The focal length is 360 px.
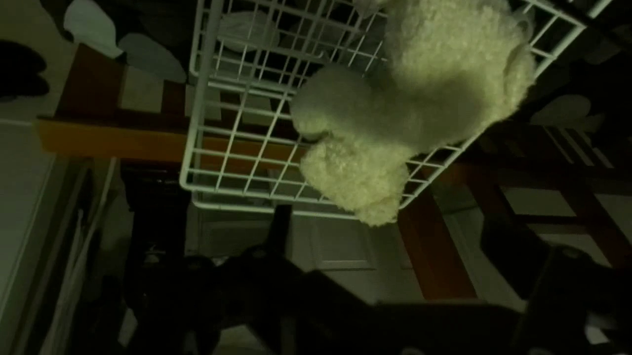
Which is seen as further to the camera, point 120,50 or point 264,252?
point 120,50

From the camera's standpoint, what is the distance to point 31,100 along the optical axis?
1525mm

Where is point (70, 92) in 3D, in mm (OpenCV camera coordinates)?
(-388, -136, 569)

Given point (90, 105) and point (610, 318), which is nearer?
point (610, 318)

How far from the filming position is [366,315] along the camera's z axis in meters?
0.081

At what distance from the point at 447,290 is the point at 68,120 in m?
0.634

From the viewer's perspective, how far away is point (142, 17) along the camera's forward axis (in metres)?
0.551

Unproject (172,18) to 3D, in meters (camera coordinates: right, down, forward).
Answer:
(-0.220, -0.243, 0.548)

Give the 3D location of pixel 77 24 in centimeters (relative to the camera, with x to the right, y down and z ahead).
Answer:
(-40.1, -25.8, 60.6)

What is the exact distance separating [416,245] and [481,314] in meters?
0.575

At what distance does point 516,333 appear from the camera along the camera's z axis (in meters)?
0.075

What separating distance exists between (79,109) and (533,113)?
36.28 inches

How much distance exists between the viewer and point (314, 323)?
0.272 feet

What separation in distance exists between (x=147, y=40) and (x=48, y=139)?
209 millimetres

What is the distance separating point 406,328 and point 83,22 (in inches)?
28.40

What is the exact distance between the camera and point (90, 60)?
634 millimetres

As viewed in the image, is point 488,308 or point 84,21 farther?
point 84,21

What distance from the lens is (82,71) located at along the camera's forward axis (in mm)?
609

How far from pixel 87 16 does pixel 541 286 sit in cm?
72.0

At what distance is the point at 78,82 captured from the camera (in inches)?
23.26

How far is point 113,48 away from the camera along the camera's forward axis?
23.82 inches
